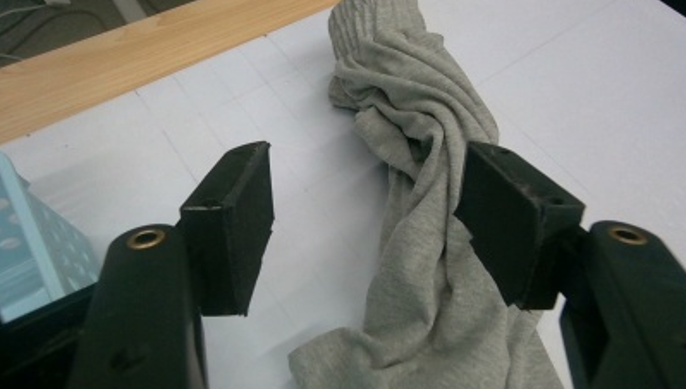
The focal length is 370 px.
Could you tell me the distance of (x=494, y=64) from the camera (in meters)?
0.348

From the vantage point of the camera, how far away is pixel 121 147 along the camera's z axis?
0.275m

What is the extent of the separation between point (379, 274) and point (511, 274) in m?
0.120

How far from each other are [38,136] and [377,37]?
253mm

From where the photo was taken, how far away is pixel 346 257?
9.87 inches

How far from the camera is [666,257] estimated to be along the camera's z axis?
6.6 centimetres

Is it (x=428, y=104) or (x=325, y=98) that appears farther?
(x=325, y=98)

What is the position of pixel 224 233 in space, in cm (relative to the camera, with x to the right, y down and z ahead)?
(-2.5, 0.8, 7.8)

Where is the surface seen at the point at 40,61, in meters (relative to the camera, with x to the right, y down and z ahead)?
(-0.266, -0.117, 0.330)

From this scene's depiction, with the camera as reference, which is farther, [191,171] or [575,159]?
[575,159]

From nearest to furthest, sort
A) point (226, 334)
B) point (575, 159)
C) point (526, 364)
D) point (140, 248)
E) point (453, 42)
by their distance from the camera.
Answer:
point (140, 248) < point (526, 364) < point (226, 334) < point (575, 159) < point (453, 42)

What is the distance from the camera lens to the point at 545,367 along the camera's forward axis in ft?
0.649

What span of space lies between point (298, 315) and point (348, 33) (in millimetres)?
185

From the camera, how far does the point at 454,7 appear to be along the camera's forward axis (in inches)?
15.01

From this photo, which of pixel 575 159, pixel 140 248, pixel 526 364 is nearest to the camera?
pixel 140 248

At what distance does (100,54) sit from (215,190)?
0.343 meters

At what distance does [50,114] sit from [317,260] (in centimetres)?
25.2

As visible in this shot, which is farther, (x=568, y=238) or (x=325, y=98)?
(x=325, y=98)

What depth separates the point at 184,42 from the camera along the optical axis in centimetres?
35.3

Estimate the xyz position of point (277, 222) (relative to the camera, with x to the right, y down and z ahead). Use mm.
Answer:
(-45, 20, 258)

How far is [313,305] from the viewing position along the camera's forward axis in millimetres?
235

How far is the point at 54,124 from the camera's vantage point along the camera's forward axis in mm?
279

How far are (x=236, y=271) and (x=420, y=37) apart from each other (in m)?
0.201
